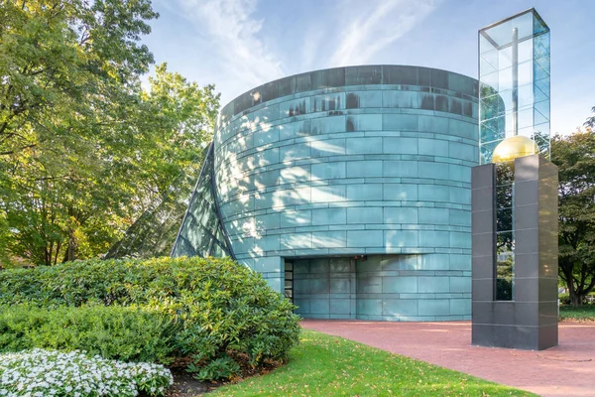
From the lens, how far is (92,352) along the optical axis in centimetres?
662

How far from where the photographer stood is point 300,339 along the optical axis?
1033cm

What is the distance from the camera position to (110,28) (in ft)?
57.4

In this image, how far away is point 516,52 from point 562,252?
15434 millimetres

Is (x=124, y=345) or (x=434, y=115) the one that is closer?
(x=124, y=345)

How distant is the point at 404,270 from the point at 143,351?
41.6ft

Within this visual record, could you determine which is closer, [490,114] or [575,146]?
[490,114]

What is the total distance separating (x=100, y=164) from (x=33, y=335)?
10249 mm

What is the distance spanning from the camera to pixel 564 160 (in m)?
23.3

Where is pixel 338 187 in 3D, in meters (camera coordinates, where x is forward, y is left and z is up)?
(18.03, -1.66, 0.46)

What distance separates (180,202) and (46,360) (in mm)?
15181

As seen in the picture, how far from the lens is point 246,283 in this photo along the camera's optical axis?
8203 mm

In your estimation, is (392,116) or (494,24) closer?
(494,24)

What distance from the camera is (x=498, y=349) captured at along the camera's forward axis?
1020cm

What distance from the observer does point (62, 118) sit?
15.7 meters

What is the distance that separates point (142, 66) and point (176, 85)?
12.5 m

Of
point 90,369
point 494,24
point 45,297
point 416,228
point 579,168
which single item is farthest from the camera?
point 579,168

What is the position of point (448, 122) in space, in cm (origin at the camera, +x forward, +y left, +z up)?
(1823, -615, 309)

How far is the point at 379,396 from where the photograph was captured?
6070mm

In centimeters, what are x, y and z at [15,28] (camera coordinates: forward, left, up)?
(1418, 892, 538)

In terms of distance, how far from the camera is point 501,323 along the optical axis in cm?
1047

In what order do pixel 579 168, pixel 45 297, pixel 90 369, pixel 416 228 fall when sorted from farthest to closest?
pixel 579 168 > pixel 416 228 > pixel 45 297 > pixel 90 369

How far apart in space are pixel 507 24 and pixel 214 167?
15.6 m
